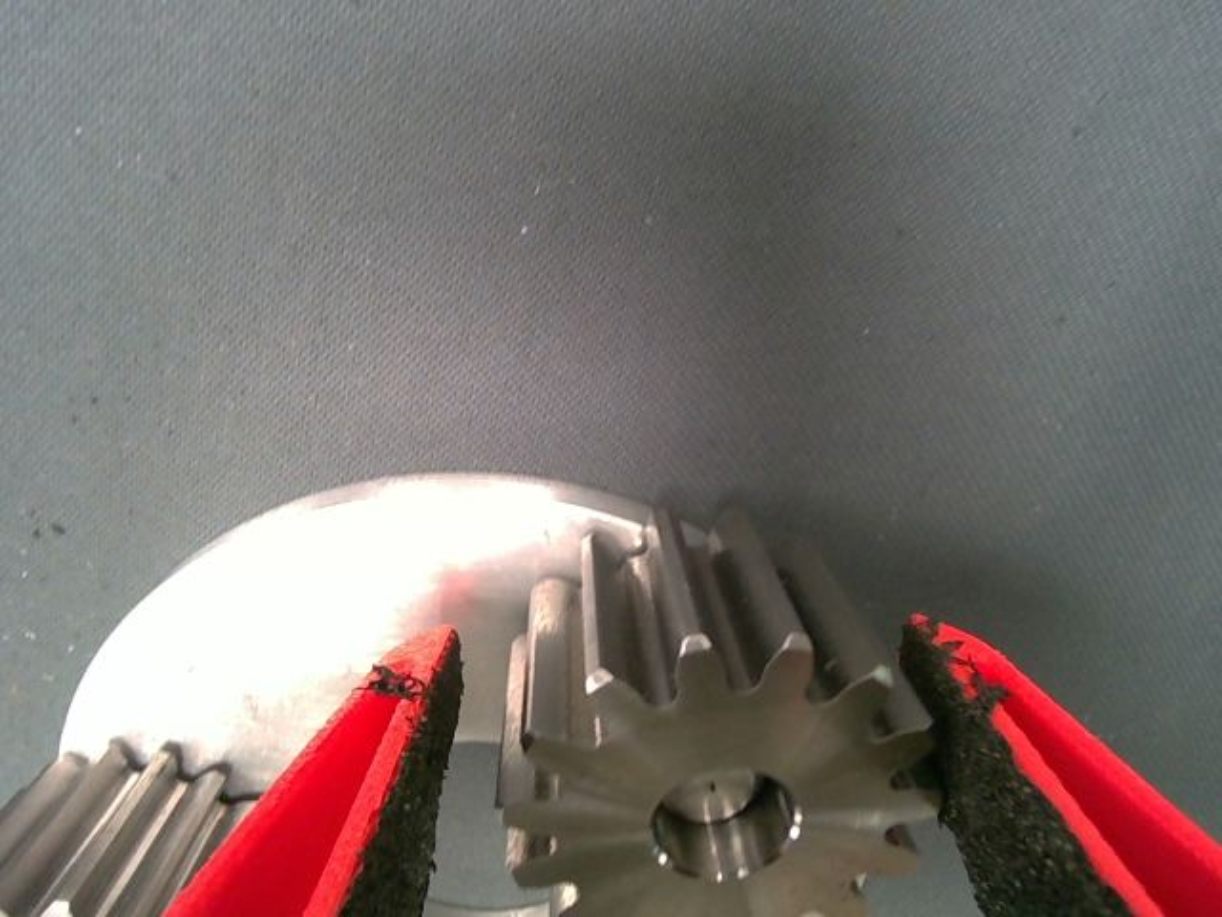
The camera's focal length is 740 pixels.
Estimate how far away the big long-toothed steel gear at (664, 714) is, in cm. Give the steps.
True size ≈ 4.5 cm
Edge pixels: (506, 714), (925, 714)
Apparent size = 925 − 506 = 419 px
Depth = focal length × true size ÷ apparent size = 740 × 4.5 ÷ 419 = 7.9 cm
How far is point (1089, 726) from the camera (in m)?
0.132
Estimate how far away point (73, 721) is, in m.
0.111
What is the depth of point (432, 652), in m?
0.082
